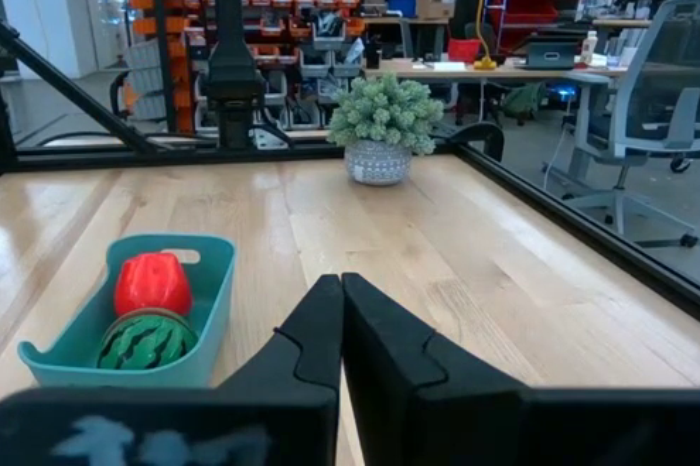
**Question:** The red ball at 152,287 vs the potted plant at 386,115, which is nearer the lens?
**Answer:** red ball

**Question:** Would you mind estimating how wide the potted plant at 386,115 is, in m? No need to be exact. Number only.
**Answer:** 0.13

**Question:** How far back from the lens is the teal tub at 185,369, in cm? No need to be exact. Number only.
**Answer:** 24

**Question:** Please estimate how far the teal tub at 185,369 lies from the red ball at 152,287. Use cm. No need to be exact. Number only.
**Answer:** 10

